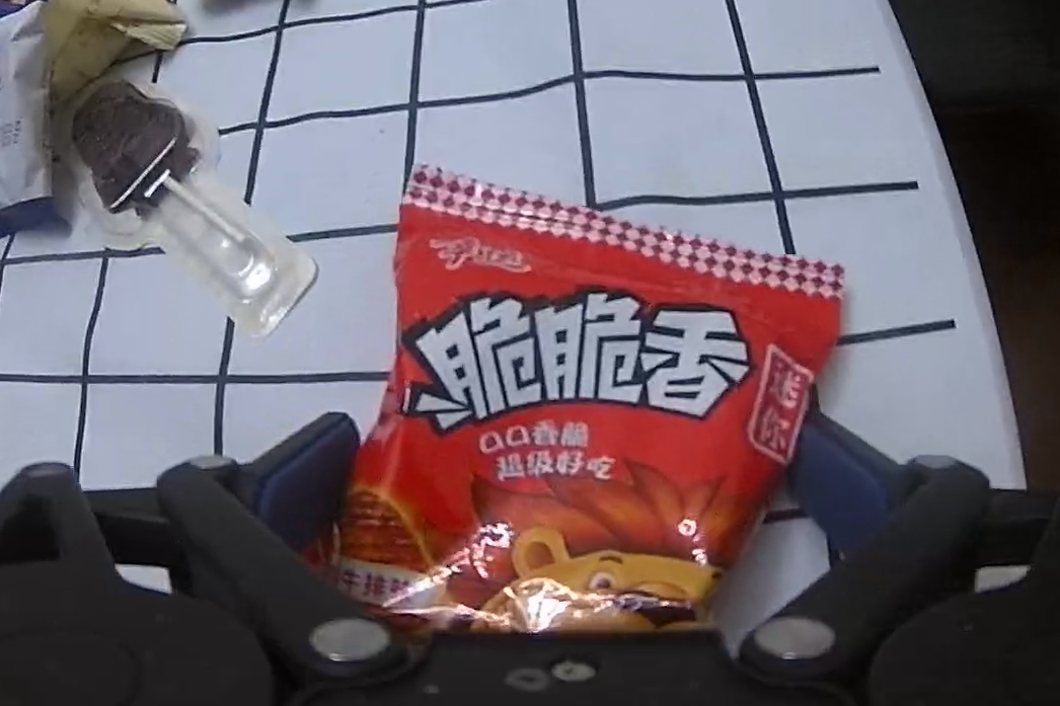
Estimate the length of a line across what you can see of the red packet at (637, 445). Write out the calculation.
Actual size ≈ 7.1 cm
Edges: (388, 386), (776, 479)
Apparent size = √((776 − 388)² + (479 − 386)²) = 399 px
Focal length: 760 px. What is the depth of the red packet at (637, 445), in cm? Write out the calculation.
Distance = focal length × actual size ÷ apparent size = 760 × 7.1 ÷ 399 = 13.5 cm
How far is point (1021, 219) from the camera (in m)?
0.899
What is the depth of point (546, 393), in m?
0.130
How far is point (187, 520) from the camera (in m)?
0.073
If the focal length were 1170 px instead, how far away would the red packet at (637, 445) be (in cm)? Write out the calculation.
Distance = focal length × actual size ÷ apparent size = 1170 × 7.1 ÷ 399 = 20.8 cm
